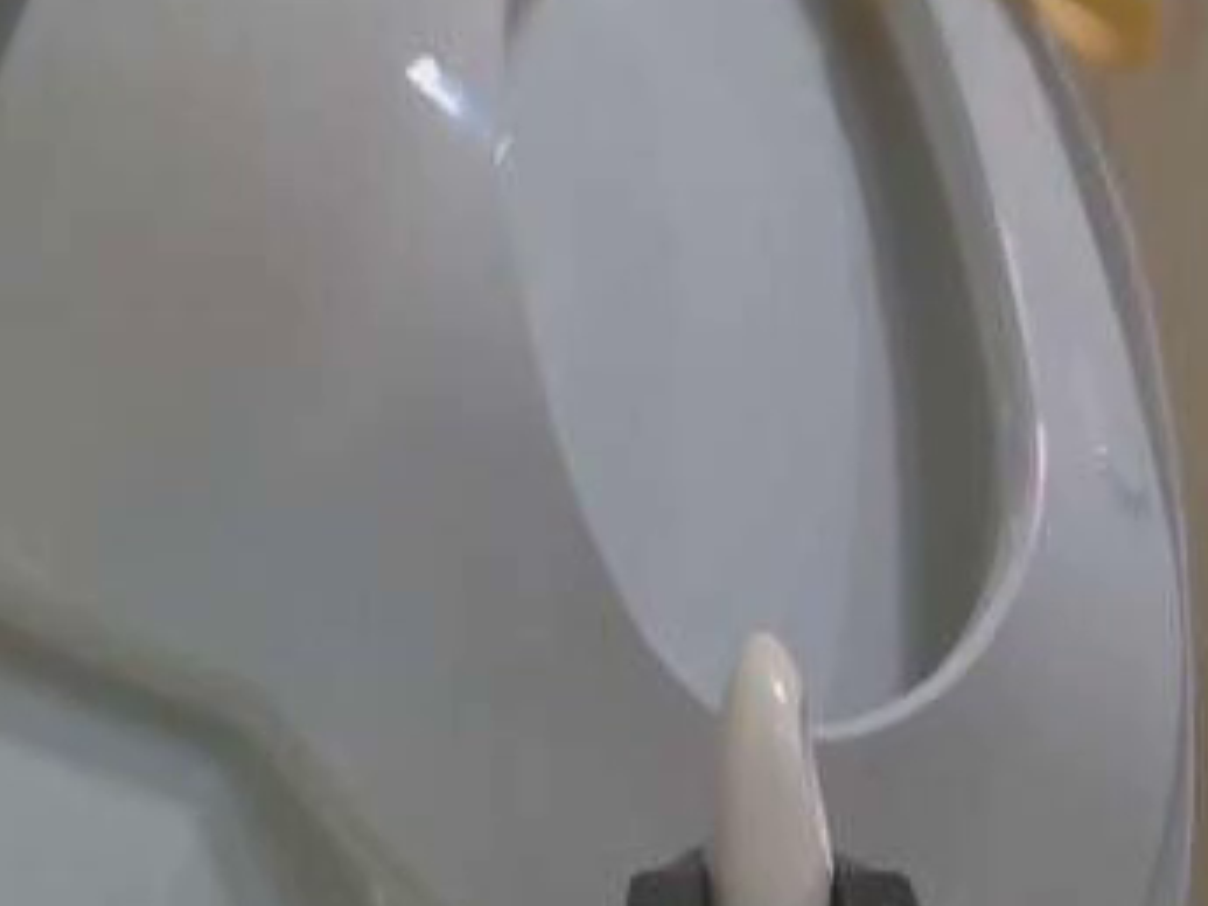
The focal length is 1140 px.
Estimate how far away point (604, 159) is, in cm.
34.9
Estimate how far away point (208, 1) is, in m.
0.217
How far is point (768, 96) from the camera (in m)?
0.408
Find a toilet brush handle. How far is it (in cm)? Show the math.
Location: (768, 834)
Endpoints: (712, 836), (831, 836)
Size in pixels = 831 - 712 = 119 px
Actual size ~ 1.9 cm
Distance from the camera = focal length * actual size / size in pixels = 1140 * 1.9 / 119 = 18.2 cm
